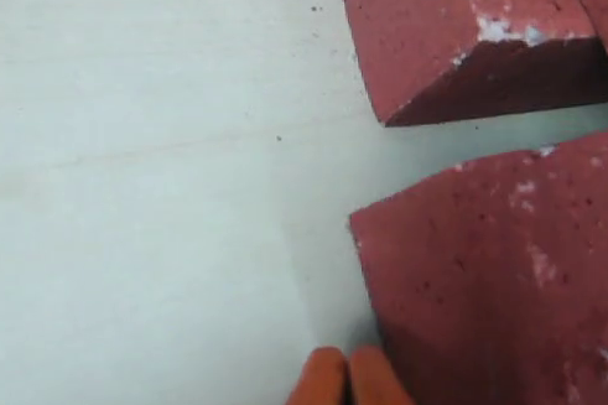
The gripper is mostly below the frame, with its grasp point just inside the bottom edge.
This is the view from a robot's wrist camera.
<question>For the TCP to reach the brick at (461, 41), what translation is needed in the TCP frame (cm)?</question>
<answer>right by 2.3cm, up by 6.5cm, forward by 2.8cm</answer>
